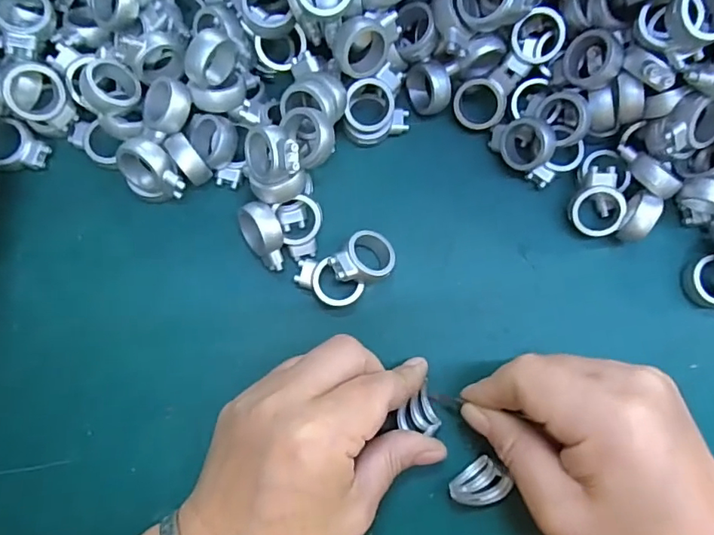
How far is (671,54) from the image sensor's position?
0.23 m

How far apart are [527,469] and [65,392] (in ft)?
0.70

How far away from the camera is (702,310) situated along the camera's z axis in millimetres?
267

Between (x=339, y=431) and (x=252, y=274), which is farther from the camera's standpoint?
(x=252, y=274)

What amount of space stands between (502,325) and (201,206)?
0.540 feet

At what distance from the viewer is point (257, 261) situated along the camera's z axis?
0.862ft

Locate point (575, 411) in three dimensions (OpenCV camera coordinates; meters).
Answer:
(0.080, 0.053, 0.192)

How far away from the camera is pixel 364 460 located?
22.3cm

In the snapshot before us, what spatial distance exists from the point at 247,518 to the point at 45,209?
0.605ft

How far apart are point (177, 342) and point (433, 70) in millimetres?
184

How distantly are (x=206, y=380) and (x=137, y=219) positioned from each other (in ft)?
0.29

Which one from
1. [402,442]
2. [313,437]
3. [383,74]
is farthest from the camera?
[383,74]

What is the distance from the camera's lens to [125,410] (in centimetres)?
25.3

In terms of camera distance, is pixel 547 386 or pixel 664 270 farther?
pixel 664 270

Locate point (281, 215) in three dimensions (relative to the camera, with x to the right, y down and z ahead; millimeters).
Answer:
(-38, -26, 263)

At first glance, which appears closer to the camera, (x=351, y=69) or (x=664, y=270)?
(x=351, y=69)

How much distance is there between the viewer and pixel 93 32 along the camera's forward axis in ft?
0.87

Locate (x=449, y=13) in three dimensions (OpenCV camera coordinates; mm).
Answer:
(43, -118, 244)

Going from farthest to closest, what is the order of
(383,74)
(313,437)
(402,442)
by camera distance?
(383,74), (402,442), (313,437)

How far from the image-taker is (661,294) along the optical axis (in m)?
0.27

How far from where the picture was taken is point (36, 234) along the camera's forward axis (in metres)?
0.26

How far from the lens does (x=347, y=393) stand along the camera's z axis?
8.25 inches

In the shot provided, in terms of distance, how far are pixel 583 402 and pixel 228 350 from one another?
159 millimetres
